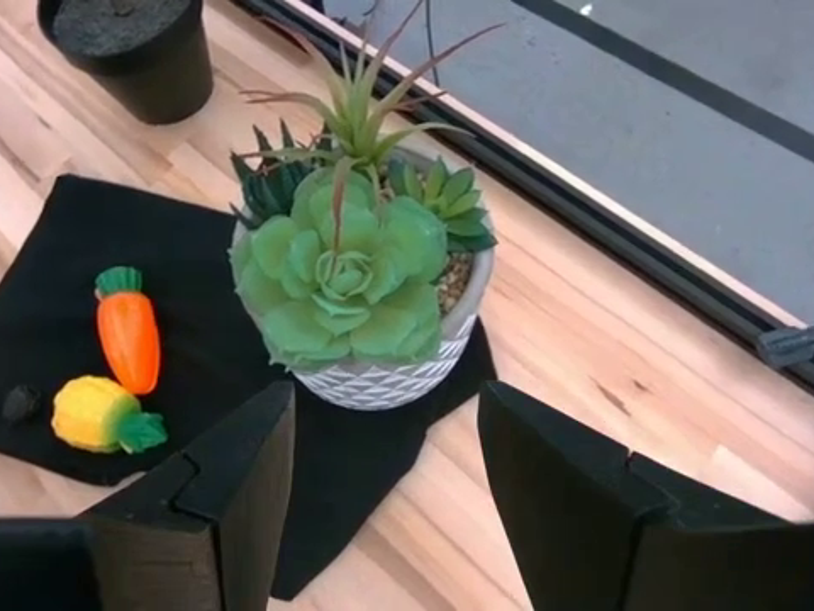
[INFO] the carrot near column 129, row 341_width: 40 mm
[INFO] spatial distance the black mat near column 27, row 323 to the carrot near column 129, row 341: 104 mm
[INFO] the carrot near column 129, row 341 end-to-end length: 96 mm
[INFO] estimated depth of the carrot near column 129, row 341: 377 mm
